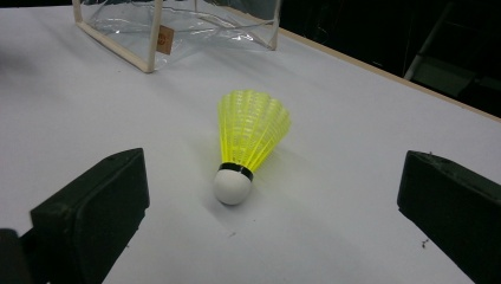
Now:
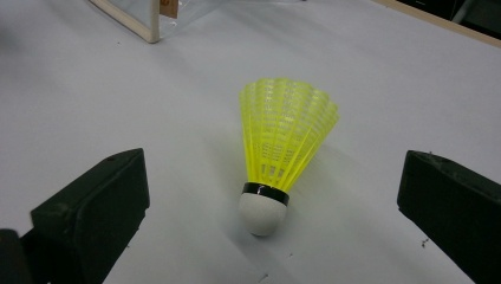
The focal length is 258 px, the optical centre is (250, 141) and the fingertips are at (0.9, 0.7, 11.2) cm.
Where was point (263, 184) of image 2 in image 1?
[234, 163]
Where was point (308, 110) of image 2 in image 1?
[267, 112]
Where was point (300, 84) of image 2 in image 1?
[261, 94]
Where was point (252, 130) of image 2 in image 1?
[226, 127]
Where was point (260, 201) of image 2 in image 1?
[231, 174]
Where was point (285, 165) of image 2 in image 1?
[250, 150]
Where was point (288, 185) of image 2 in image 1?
[253, 166]
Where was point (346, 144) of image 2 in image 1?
[301, 149]
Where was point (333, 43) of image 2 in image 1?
[295, 80]
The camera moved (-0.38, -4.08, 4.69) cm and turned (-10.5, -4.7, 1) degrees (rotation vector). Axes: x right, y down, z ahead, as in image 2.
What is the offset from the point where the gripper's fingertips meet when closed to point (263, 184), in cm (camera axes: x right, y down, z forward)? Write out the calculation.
Match in image 1: (234, 163)
Lens distortion: small
Corrected for the turn = (234, 163) rotated by (10.5, 4.7, -1) degrees = (255, 116)
Shift in y = 116 − 184 = -68 px
Pixels from centre = 116 − 141 = -25 px
Depth = (focal length × move down − pixels from centre × move ahead) ÷ shift = (258 × (-4.08) − (-25) × 4.69) ÷ (-68) = (-1052.64 − (-117.25)) ÷ (-68) = -935.39 ÷ (-68) = 13.8 cm
Right of the camera = (x − centre x) × depth ÷ focal length = (263 − 250) × 13.8 ÷ 258 = 0.7 cm
Down from the camera = (y − centre y) × depth ÷ focal length = (184 − 141) × 13.8 ÷ 258 = 2.3 cm
From the fingertips = (right, down, depth) − fingertips = (0.7, 2.3, 13.8) − (0.9, 0.7, 11.2) = (-0.2, 1.6, 2.6) cm
Would the fingertips close on that exact spot? no
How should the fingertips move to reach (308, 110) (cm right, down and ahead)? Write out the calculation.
Match in image 1: (267, 112)
Lens distortion: small
Corrected for the turn = (267, 112) rotated by (10.5, 4.7, -1) degrees = (289, 62)
Shift in y = 62 − 110 = -48 px
Pixels from centre = 62 − 141 = -79 px
Depth = (focal length × move down − pixels from centre × move ahead) ÷ shift = (258 × (-4.08) − (-79) × 4.69) ÷ (-48) = (-1052.64 − (-370.51)) ÷ (-48) = -682.13 ÷ (-48) = 14.2 cm
Right of the camera = (x − centre x) × depth ÷ focal length = (308 − 250) × 14.2 ÷ 258 = 3.2 cm
Down from the camera = (y − centre y) × depth ÷ focal length = (110 − 141) × 14.2 ÷ 258 = -1.7 cm
From the fingertips = (right, down, depth) − fingertips = (3.2, -1.7, 14.2) − (0.9, 0.7, 11.2) = (2.3, -2.4, 3.0) cm
Would the fingertips close on that exact spot? no
